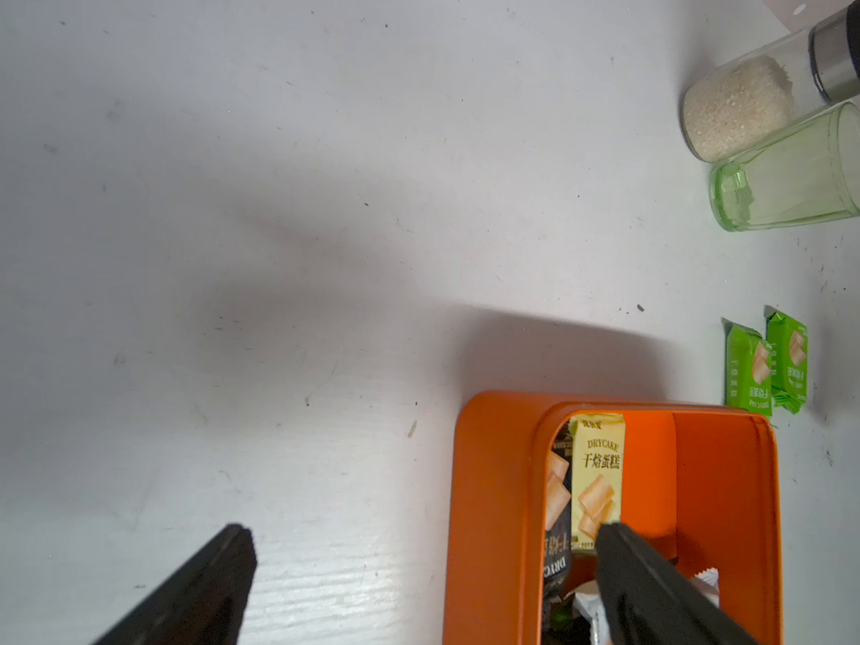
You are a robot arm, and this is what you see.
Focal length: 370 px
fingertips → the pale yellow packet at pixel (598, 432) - 15 centimetres
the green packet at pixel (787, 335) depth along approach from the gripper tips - 23 centimetres
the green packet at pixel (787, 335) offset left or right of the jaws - right by 32 centimetres
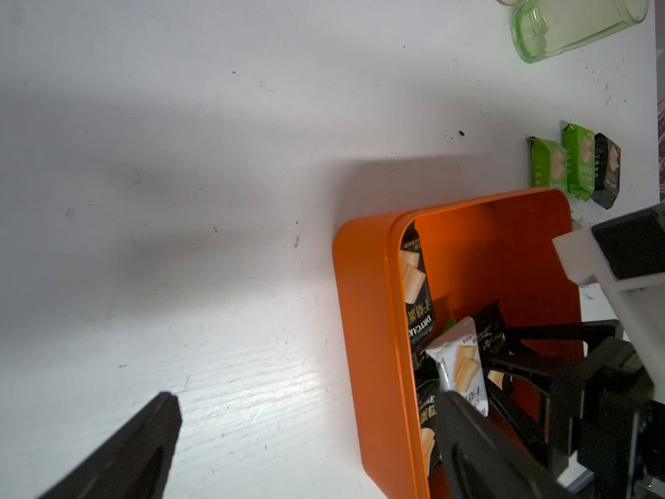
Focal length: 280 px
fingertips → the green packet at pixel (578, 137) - 42 centimetres
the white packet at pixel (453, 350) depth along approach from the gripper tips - 8 centimetres
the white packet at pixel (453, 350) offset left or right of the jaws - right by 10 centimetres
